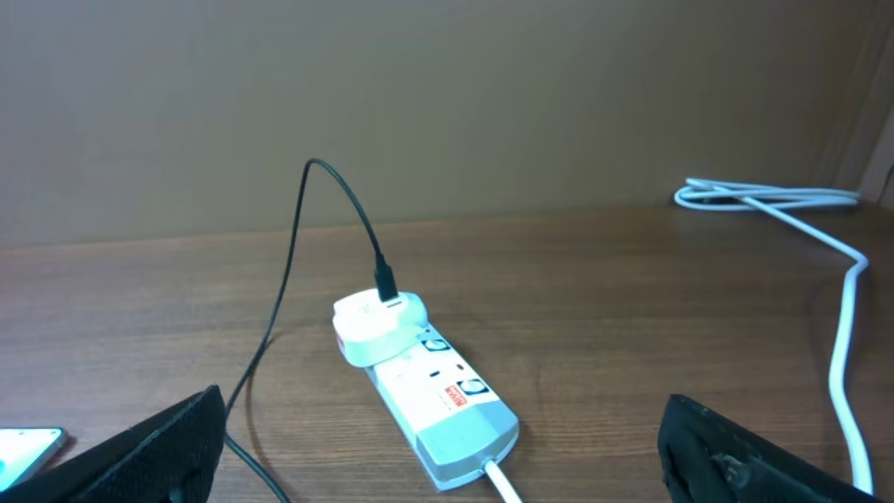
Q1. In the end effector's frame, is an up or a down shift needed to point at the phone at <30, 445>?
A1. To aim directly at the phone at <30, 445>, the end effector must shift, in its own frame, down.

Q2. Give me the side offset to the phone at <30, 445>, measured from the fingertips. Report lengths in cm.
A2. The side offset from the fingertips to the phone at <30, 445> works out to 29.2cm left.

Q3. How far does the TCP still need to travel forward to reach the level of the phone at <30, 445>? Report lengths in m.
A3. The fingertips would draw level with the phone at <30, 445> after a forward move of 0.158m.

